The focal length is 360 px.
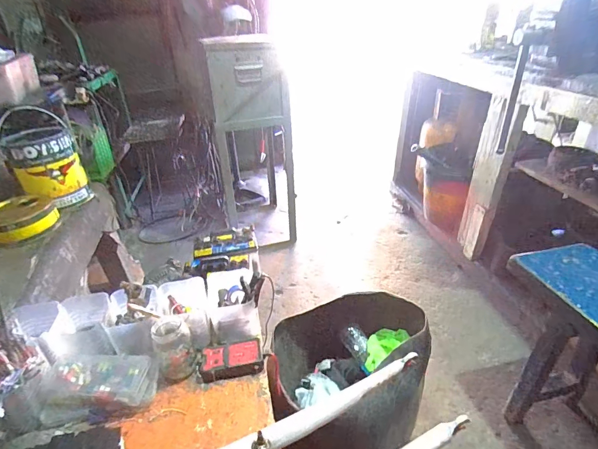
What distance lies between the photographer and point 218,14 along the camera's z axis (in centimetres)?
175.5

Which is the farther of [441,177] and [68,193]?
[441,177]

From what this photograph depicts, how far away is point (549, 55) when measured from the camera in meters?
0.993

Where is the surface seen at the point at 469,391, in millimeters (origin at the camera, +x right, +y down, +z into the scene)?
(514, 502, 1092)

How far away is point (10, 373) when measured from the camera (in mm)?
532

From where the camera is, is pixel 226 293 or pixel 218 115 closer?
pixel 226 293

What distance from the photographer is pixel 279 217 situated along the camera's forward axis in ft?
6.711

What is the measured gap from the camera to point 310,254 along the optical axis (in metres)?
1.765

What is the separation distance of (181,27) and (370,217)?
1525mm

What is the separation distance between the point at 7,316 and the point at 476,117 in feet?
6.022

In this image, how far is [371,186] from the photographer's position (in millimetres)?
2220

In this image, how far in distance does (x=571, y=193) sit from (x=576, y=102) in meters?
0.363

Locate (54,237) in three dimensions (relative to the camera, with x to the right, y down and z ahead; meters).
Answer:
(-0.621, 0.034, 0.922)

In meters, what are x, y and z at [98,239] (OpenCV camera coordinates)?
(-0.608, 0.045, 1.099)

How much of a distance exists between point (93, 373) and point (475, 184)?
1404 mm

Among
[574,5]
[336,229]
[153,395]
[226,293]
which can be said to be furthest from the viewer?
[336,229]

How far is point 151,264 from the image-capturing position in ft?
5.954

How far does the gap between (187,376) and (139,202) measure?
5.434ft

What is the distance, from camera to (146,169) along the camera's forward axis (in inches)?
85.60

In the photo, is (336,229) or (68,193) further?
(336,229)

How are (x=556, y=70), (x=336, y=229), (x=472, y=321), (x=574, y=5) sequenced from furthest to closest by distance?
1. (x=336, y=229)
2. (x=472, y=321)
3. (x=556, y=70)
4. (x=574, y=5)

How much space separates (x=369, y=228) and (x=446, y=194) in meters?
0.466

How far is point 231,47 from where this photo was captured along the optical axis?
4.335 ft
